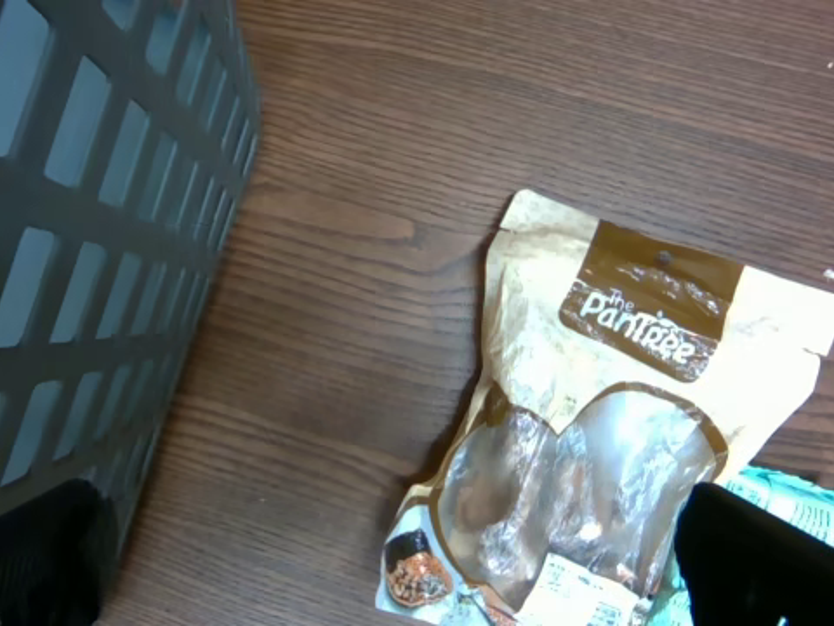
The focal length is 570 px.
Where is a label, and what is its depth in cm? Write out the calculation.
Pixel: (650, 294)
Endpoints: (583, 263), (721, 328)
Size in the image = sqrt((721 - 583)**2 + (328 - 263)**2) = 153 px
Physical size ~ 6.9 cm
Depth = focal length * physical size / size in the image = 570 * 6.9 / 153 = 25.7 cm
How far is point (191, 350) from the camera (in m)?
0.30
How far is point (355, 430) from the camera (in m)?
0.30
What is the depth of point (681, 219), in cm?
29.7
